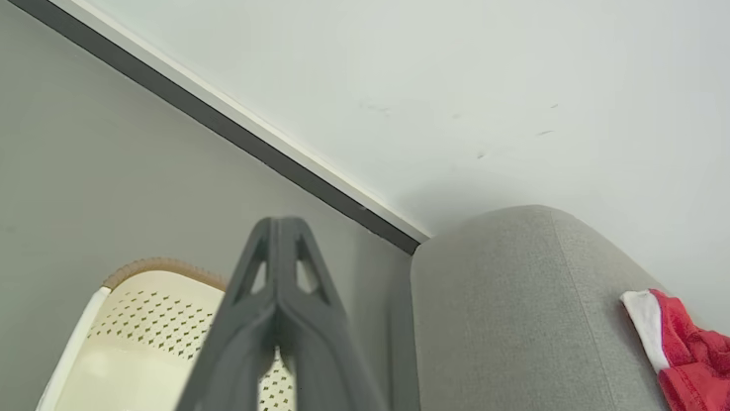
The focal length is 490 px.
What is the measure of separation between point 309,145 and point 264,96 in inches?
4.35

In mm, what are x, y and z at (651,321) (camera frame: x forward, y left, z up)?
(559, -304, -125)

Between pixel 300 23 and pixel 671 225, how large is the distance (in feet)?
2.402

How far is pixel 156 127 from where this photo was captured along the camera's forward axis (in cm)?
66.6

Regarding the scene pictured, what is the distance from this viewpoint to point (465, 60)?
682mm

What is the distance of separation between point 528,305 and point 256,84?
46.7 centimetres

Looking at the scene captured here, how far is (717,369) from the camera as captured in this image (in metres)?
0.542

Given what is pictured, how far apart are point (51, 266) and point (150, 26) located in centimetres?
35.4

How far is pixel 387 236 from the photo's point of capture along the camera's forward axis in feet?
3.025

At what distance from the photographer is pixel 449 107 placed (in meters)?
0.731

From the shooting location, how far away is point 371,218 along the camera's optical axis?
0.883m

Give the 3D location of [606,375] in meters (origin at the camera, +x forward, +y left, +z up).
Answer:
(0.534, -0.249, -0.177)

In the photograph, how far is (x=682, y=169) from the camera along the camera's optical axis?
83.0cm

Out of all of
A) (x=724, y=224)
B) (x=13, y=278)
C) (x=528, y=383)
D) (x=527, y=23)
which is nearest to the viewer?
(x=13, y=278)

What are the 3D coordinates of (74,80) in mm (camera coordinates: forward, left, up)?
(598, 395, 175)

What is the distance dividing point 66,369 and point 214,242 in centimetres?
36.2

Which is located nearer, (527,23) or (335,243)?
(527,23)

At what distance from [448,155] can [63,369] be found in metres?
0.638

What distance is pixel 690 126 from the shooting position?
0.772 meters

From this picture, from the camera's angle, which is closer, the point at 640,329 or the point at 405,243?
the point at 640,329

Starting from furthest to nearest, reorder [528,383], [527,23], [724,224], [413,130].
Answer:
[724,224], [413,130], [527,23], [528,383]

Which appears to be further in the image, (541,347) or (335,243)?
(335,243)

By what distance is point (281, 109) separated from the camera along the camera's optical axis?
72.1cm
